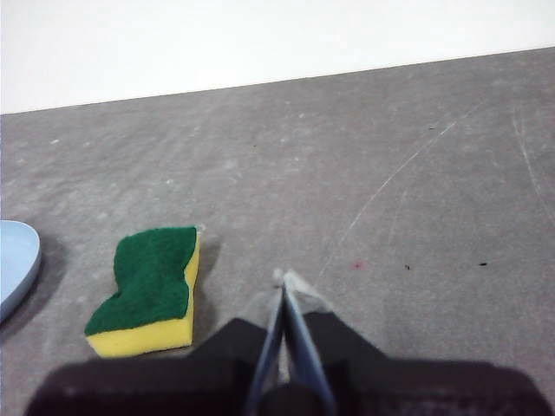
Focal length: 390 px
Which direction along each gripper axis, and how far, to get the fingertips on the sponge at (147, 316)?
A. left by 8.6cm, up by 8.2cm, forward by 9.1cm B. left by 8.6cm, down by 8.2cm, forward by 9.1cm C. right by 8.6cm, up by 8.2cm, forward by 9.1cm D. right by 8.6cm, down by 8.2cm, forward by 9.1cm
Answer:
B
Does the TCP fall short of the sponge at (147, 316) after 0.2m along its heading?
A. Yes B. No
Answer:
B
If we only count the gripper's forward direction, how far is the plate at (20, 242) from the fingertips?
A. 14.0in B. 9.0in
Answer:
B
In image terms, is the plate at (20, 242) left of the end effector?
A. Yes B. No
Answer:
A
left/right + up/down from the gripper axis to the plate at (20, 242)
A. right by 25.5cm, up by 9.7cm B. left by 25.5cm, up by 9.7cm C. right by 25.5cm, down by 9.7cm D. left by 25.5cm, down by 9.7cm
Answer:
D
